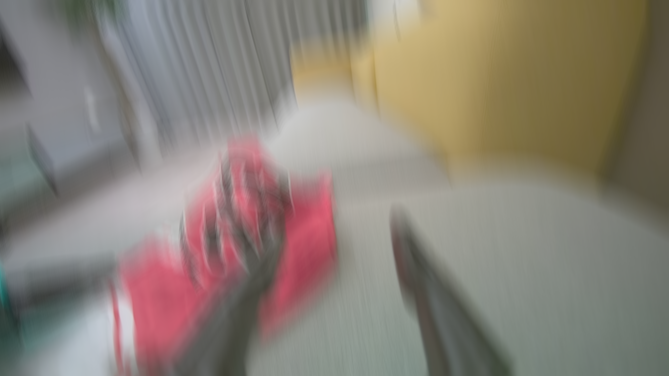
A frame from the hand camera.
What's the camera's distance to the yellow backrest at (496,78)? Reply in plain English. The camera is 442 millimeters from the yellow backrest at (496,78).
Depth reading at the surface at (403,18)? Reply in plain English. About 1720 millimeters from the camera.
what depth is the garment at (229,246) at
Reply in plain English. I'd say 210 millimeters.
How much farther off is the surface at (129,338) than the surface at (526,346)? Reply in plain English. Close to 26 millimeters.
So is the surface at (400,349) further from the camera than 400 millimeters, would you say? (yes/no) No.
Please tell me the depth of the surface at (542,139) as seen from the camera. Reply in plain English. Approximately 475 millimeters.
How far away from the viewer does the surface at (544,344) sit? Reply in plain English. The surface at (544,344) sits about 158 millimeters away.
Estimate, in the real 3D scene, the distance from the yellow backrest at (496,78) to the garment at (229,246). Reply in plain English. Just about 507 millimeters.
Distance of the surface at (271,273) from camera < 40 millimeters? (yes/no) No.
